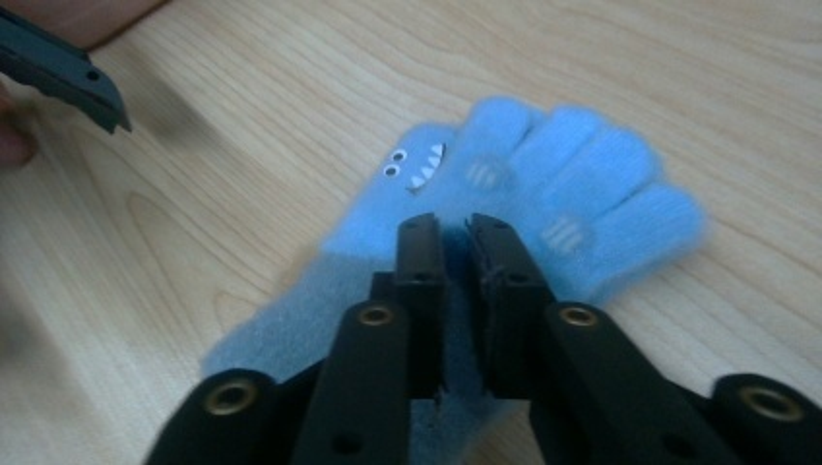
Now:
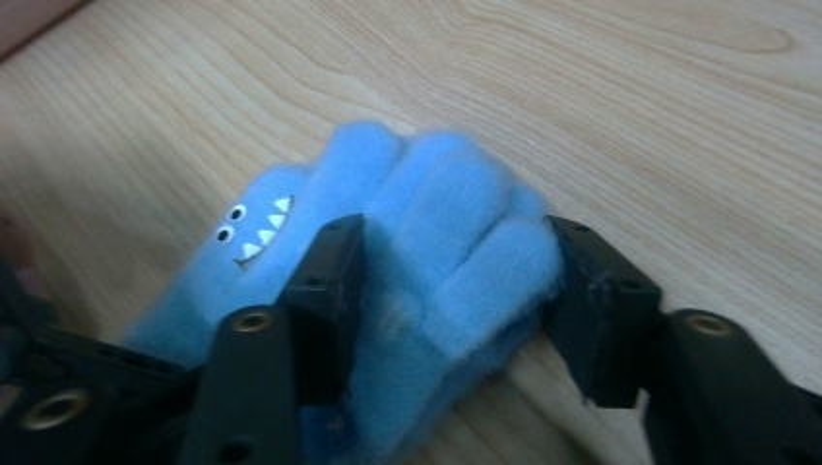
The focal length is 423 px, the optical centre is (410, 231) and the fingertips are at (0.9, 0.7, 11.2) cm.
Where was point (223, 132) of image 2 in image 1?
[349, 101]
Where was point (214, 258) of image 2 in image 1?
[387, 188]
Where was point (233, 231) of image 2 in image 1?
[399, 168]
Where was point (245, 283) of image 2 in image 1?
[418, 205]
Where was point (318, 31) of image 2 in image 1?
[422, 17]
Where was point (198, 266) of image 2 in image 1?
[375, 194]
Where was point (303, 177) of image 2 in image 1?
[451, 132]
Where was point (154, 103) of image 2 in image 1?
[275, 75]
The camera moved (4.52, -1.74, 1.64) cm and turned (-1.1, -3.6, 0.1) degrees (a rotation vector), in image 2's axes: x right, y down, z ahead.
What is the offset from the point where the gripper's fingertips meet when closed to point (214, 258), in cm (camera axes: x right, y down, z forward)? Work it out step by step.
In image 1: (387, 188)
Lens distortion: small
Without the rotation = (387, 188) rotated by (1.1, 3.6, -0.1) degrees = (413, 180)
Parallax in x = 413 − 214 = 199 px
Pixels from centre = 413 − 410 = 3 px
Depth = (focal length × move right − pixels from centre × move ahead) / parallax = (423 × 4.52 − 3 × 1.64) / 199 = (1911.96 − 4.92) / 199 = 1907.04 / 199 = 9.6 cm
Right of the camera = (x − centre x) × depth / focal length = (214 − 410) × 9.6 / 423 = -4.4 cm
Down from the camera = (y − centre y) × depth / focal length = (258 − 231) × 9.6 / 423 = 0.6 cm
Offset = (right, down, depth) − fingertips = (-4.4, 0.6, 9.6) − (0.9, 0.7, 11.2) = (-5.3, -0.1, -1.6) cm
Between the fingers? no
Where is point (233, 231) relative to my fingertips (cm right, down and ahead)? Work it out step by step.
In image 1: (399, 168)
Lens distortion: small
Without the rotation = (399, 168) rotated by (1.1, 3.6, -0.1) degrees = (425, 160)
Parallax in x = 425 − 233 = 192 px
Pixels from centre = 425 − 410 = 15 px
Depth = (focal length × move right − pixels from centre × move ahead) / parallax = (423 × 4.52 − 15 × 1.64) / 192 = (1911.96 − 24.6) / 192 = 1887.36 / 192 = 9.8 cm
Right of the camera = (x − centre x) × depth / focal length = (233 − 410) × 9.8 / 423 = -4.1 cm
Down from the camera = (y − centre y) × depth / focal length = (231 − 231) × 9.8 / 423 = 0.0 cm
Offset = (right, down, depth) − fingertips = (-4.1, 0.0, 9.8) − (0.9, 0.7, 11.2) = (-5.0, -0.7, -1.4) cm
Between the fingers? no
